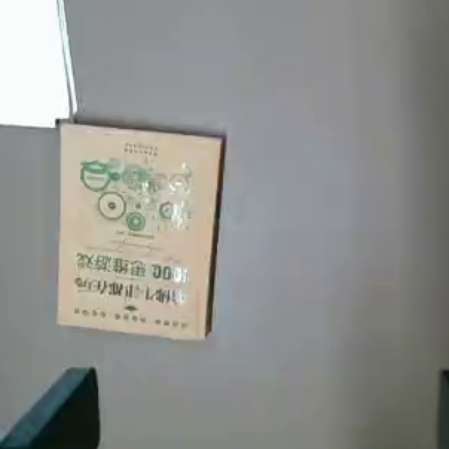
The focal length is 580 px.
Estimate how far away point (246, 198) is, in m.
0.637
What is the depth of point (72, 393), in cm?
12.5
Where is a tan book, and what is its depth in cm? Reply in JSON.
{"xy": [137, 189], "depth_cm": 62.5}
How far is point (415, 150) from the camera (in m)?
0.623
